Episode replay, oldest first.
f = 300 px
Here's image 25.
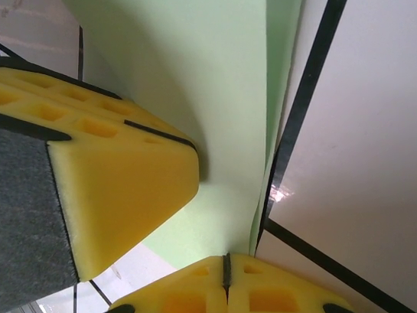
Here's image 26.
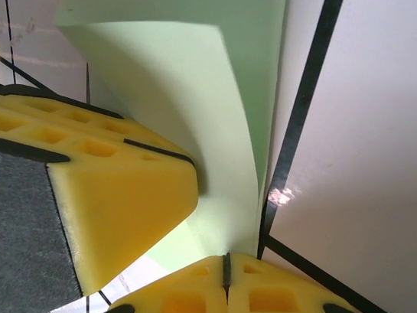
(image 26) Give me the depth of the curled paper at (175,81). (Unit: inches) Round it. 4in.
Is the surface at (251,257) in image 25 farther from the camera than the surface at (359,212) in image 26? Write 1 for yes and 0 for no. 1
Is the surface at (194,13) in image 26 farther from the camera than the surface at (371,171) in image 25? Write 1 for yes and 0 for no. 1
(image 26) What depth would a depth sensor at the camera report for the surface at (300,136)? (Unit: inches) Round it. 3in.
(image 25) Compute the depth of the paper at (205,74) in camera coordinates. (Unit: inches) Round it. 3in.
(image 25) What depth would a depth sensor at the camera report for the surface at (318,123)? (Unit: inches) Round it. 3in.
